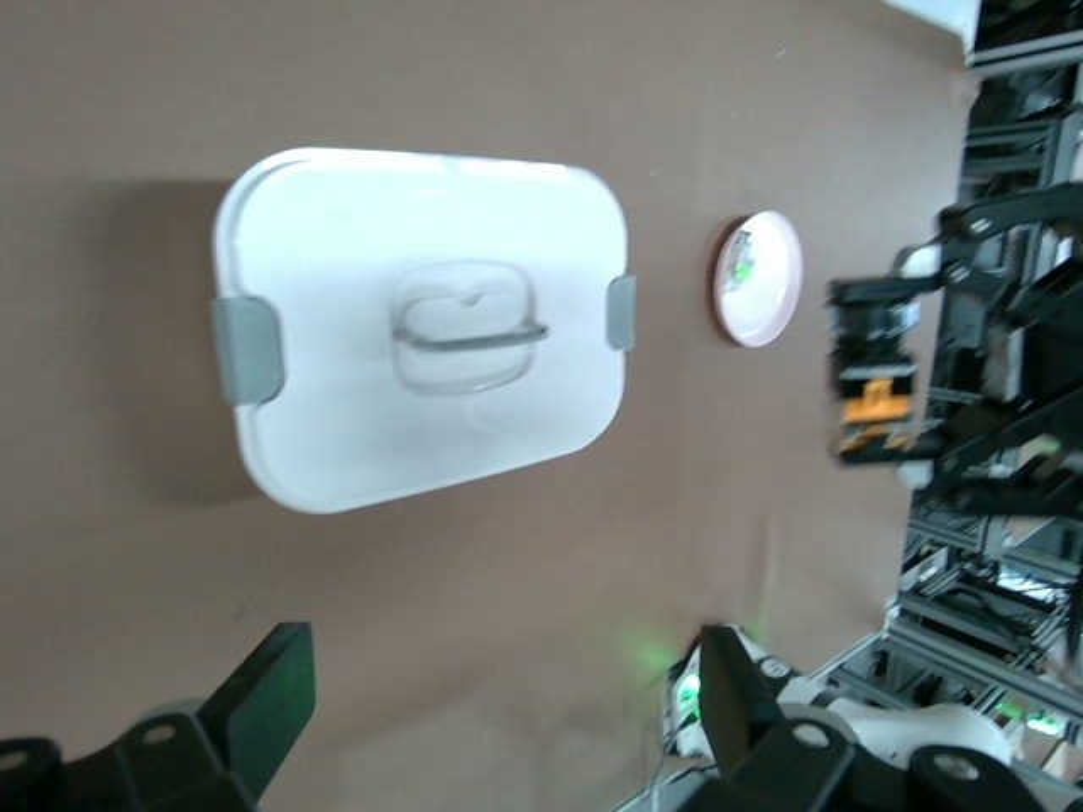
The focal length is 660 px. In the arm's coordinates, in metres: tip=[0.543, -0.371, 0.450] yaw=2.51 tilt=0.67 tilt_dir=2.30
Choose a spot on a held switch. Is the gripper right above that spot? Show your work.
Held switch: at (875, 406)
Where the gripper would land: (184, 401)
Error right in the image ≈ 0.278 m
Error up in the image ≈ 0.018 m
Image right, in the arm's axes = (cos(yaw), sin(yaw)) = (cos(2.51), sin(2.51)) = (-0.807, 0.590)
Image up, in the arm's axes = (-sin(yaw), cos(yaw)) = (-0.590, -0.807)
Move = error right × image right + error up × image up = 0.278 × (-0.807, 0.590) + 0.018 × (-0.590, -0.807) = (-0.235, 0.149) m
Target = tip + move = (0.543, -0.371) + (-0.235, 0.149) = (0.308, -0.222) m
Length of the move = √((-0.235)² + 0.149²) = 0.278 m
Lined up (within 0.02 m)? 0.278 ≥ 0.02, so no
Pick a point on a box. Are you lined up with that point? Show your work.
Box: at (423, 440)
Where the gripper would land: (184, 401)
Error right in the image ≈ 0.131 m
Error up in the image ≈ -0.025 m
Image right, in the arm's axes = (cos(yaw), sin(yaw)) = (cos(2.51), sin(2.51)) = (-0.807, 0.590)
Image up, in the arm's axes = (-sin(yaw), cos(yaw)) = (-0.590, -0.807)
Move = error right × image right + error up × image up = 0.131 × (-0.807, 0.590) + (-0.025) × (-0.590, -0.807) = (-0.091, 0.097) m
Target = tip + move = (0.543, -0.371) + (-0.091, 0.097) = (0.452, -0.274) m
Length of the move = √((-0.091)² + 0.097²) = 0.133 m
Lined up (within 0.02 m)? 0.133 ≥ 0.02, so no
